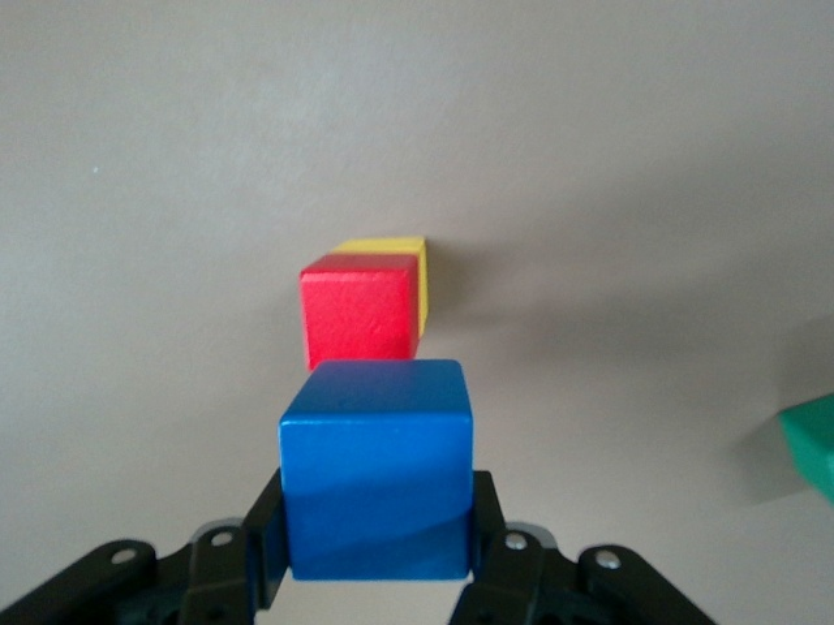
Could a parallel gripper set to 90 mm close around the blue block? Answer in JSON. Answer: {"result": true}
